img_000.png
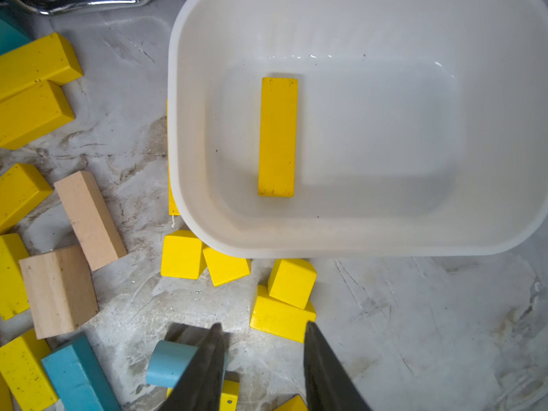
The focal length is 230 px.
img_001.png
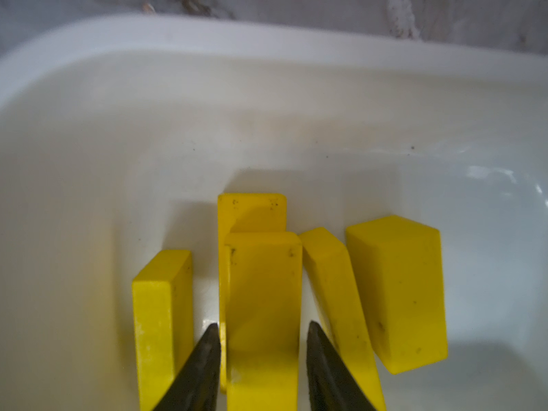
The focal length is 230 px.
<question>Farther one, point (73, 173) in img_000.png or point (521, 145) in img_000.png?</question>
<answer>Point (73, 173) in img_000.png is the farther one.</answer>
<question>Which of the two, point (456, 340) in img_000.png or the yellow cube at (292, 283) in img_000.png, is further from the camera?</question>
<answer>point (456, 340) in img_000.png</answer>
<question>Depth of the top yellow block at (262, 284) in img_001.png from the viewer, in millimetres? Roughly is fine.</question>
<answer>Approximately 87 millimetres.</answer>
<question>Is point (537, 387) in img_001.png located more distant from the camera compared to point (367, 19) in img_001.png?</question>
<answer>Yes</answer>
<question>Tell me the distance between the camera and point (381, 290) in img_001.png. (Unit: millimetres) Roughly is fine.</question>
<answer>Roughly 96 millimetres.</answer>
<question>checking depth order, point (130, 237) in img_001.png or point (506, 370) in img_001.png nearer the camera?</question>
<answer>Looks like point (130, 237) in img_001.png.</answer>
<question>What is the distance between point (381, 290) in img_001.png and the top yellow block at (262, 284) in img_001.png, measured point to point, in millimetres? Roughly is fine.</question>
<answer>Somewhere around 49 millimetres.</answer>
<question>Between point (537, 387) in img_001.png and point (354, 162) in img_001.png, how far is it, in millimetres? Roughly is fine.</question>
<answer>Roughly 154 millimetres.</answer>
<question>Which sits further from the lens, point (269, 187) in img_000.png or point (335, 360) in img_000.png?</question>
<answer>Point (269, 187) in img_000.png is more distant.</answer>
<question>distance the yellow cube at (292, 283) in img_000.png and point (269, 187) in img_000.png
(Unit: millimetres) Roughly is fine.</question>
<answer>About 72 millimetres apart.</answer>
